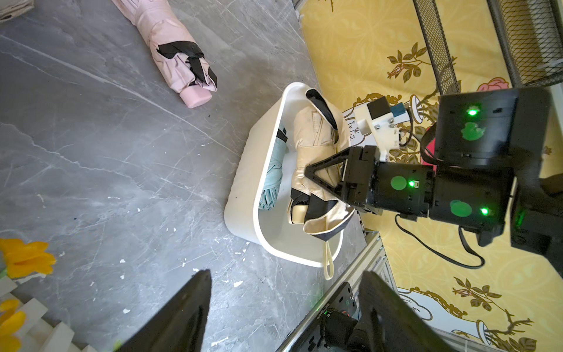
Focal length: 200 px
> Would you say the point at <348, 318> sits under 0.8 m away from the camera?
Yes
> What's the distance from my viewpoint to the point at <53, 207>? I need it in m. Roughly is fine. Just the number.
0.22
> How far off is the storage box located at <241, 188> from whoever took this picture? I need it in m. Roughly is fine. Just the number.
0.30
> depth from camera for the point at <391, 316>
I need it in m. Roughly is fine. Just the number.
0.07
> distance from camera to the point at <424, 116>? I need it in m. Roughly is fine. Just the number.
0.47
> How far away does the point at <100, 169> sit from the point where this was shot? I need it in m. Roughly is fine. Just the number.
0.25
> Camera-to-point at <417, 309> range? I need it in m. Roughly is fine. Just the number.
0.60
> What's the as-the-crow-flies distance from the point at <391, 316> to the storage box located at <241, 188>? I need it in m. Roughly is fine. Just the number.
0.25
